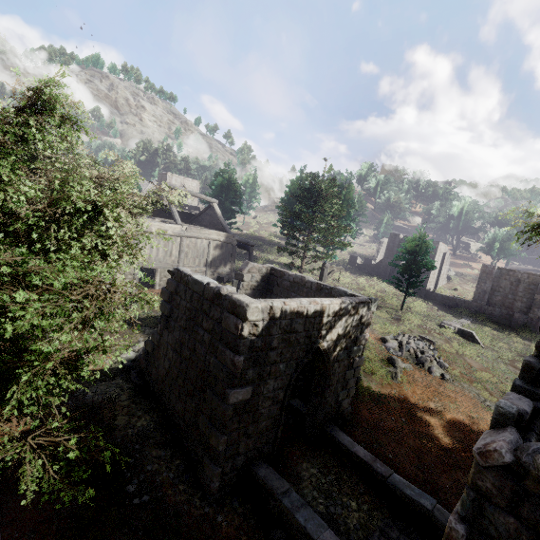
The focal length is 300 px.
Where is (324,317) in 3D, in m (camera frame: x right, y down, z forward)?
(1.62, 1.43, 9.05)

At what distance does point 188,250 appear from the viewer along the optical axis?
2385 cm

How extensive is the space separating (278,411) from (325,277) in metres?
8.49

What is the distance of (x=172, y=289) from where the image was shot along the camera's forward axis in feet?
32.1

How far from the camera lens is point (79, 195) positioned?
17.0 ft

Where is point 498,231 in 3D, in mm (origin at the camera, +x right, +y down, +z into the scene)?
(41808, -7072, 54400)

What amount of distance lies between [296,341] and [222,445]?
3.15 m

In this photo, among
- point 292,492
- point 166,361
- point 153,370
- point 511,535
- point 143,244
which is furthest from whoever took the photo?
point 143,244

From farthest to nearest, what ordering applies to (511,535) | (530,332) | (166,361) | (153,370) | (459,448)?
(530,332) → (459,448) → (153,370) → (166,361) → (511,535)

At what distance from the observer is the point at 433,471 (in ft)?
34.0

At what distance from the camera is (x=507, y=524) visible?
10.8ft

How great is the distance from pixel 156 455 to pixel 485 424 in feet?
45.9

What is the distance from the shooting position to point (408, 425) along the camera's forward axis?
40.6ft

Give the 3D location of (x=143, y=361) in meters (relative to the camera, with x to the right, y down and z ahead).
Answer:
(-4.60, 3.33, 11.19)

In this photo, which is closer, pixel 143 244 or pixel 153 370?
pixel 153 370

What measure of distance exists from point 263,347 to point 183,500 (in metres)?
4.22

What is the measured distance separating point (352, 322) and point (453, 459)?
6.80 m

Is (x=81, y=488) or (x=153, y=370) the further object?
(x=153, y=370)

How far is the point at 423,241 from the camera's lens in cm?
2596

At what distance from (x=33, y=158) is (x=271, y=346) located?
10.8 meters

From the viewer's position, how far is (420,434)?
12.0 meters

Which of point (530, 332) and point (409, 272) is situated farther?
point (530, 332)

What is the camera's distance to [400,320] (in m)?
25.4
